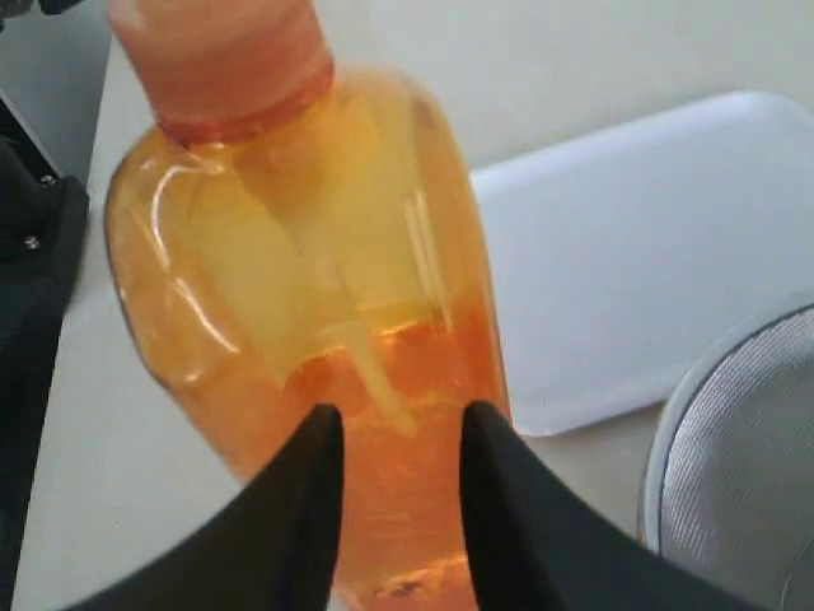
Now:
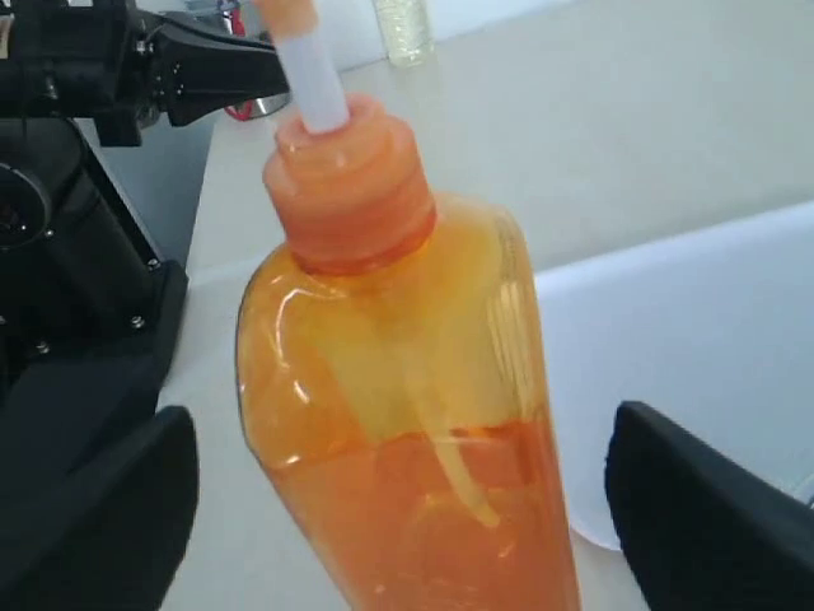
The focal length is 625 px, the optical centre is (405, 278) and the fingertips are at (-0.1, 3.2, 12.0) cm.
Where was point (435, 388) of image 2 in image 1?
[343, 278]
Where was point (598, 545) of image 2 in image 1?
[538, 436]
